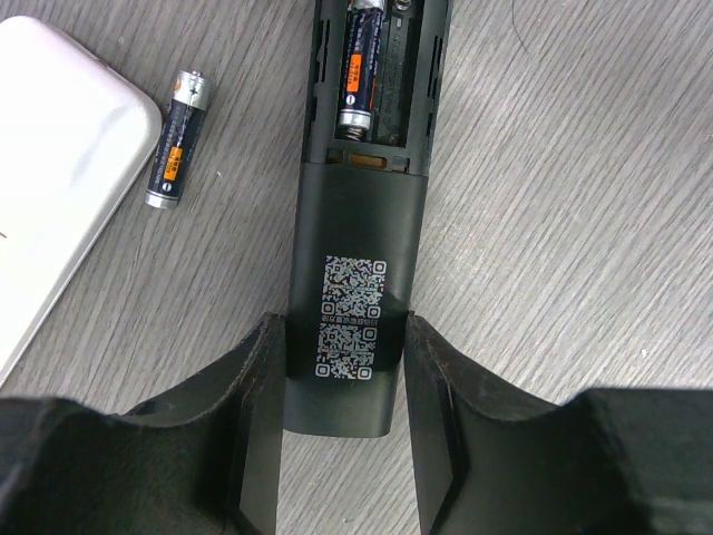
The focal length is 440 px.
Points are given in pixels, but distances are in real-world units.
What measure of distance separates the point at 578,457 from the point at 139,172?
0.476ft

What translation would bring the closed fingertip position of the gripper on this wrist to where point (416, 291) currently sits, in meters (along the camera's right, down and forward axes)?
(0.024, -0.011, 0.003)

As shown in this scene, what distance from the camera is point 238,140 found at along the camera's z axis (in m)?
0.141

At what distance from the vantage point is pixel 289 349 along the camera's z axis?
0.139 metres

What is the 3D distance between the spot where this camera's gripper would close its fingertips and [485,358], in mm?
52

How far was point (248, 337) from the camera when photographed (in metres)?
0.119

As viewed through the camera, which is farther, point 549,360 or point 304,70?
point 549,360

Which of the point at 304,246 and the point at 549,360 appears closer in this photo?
the point at 304,246

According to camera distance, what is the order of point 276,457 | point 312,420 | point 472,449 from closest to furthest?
point 472,449
point 276,457
point 312,420

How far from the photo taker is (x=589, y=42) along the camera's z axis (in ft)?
0.442

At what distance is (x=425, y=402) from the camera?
0.108 m

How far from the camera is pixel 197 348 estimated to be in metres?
0.156

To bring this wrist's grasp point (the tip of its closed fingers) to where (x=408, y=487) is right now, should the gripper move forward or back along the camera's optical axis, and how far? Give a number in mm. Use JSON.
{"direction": "forward", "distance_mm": 20}

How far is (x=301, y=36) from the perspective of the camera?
0.440 ft

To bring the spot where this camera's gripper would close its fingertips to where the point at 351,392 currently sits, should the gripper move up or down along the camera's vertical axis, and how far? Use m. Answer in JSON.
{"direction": "down", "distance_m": 0.022}

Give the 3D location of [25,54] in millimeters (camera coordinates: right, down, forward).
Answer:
(-91, -59, 119)

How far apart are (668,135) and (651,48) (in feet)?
0.091

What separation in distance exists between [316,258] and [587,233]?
0.092 meters

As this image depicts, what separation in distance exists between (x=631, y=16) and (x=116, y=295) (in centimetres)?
19.1

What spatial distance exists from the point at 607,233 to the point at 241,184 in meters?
0.125

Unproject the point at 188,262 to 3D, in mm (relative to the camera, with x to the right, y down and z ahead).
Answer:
(-58, -3, 149)

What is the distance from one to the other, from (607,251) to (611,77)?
0.056 metres

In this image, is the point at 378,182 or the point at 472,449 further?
the point at 378,182

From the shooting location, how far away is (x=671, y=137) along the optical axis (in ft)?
0.463

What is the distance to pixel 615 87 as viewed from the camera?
138 millimetres

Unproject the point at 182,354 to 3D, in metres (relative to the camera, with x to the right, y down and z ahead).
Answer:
(-0.063, 0.031, 0.157)

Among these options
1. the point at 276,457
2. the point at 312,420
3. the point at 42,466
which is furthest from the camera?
the point at 312,420
